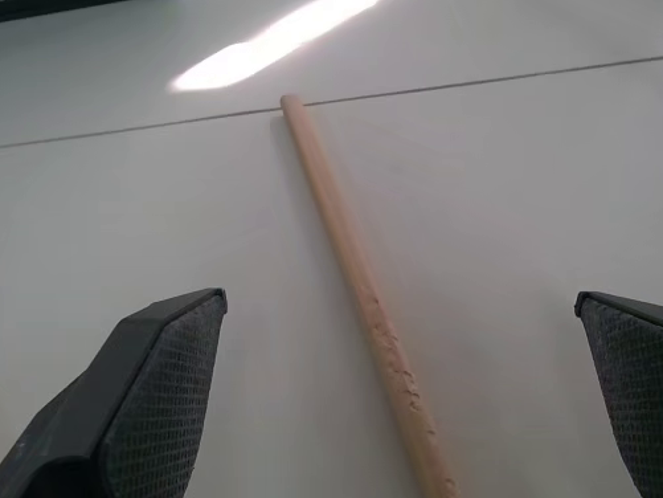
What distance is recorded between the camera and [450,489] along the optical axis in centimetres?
9.8

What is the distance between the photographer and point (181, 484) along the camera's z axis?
77mm

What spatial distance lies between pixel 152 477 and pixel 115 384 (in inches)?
0.54

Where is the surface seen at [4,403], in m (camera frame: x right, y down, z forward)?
(-0.075, 0.035, 0.121)

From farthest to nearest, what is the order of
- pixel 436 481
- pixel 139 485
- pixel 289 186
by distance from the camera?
pixel 289 186
pixel 436 481
pixel 139 485

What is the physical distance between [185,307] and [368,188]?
0.283 feet

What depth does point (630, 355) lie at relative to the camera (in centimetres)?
8.1

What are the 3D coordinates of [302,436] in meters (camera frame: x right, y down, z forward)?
(-0.006, 0.039, 0.109)

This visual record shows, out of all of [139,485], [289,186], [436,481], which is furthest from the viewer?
[289,186]

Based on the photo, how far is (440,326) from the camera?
0.123m

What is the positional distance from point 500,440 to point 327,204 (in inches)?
3.08

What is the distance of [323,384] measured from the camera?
0.381ft

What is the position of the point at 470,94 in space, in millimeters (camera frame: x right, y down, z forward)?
(50, -56, 189)

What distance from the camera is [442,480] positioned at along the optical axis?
0.100 meters

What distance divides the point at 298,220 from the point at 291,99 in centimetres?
5.5

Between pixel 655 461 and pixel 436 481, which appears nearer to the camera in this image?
pixel 655 461

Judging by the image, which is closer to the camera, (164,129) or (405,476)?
(405,476)

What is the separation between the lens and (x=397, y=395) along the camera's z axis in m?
0.111

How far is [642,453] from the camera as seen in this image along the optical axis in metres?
0.077

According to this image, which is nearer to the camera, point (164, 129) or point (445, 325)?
point (445, 325)

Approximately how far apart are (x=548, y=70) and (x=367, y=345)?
136 mm

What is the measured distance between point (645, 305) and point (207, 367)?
75 millimetres

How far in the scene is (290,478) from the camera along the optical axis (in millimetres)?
103
